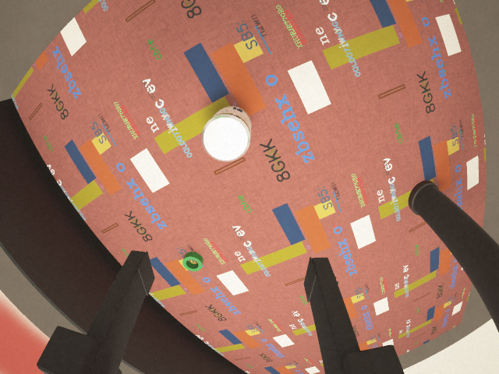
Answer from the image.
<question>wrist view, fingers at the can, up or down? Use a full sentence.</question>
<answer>To be aimed dead at the can, I should move in my camera view up.</answer>
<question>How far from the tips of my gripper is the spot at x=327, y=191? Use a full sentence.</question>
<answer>The gap from the gripper tips to the spot at x=327, y=191 is around 16.7 inches.</answer>
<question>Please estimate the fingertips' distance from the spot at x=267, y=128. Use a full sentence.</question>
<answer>Right now, the spot at x=267, y=128 is 14.5 inches from the gripper tips.</answer>
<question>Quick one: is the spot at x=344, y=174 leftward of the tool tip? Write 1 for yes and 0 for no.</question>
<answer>0</answer>
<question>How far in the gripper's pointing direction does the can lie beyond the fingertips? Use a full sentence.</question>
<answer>The approach depth from the fingertips to the can is about 10.1 inches.</answer>
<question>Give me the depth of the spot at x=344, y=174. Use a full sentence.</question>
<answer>The spot at x=344, y=174 lies at roughly 19.7 inches from the camera.</answer>
